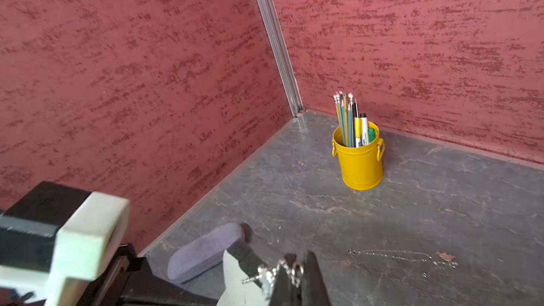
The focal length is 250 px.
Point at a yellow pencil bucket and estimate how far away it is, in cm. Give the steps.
Pixel: (359, 160)
Opposite edges: (338, 161), (383, 153)
Apparent size = √((383 - 338)² + (161 - 153)²) = 46 px
Actual size ≈ 9.1 cm
Distance = focal length · actual size / apparent size = 250 · 9.1 / 46 = 49.5 cm
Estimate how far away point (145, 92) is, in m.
0.59
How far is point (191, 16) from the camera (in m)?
0.63
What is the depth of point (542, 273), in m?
0.36
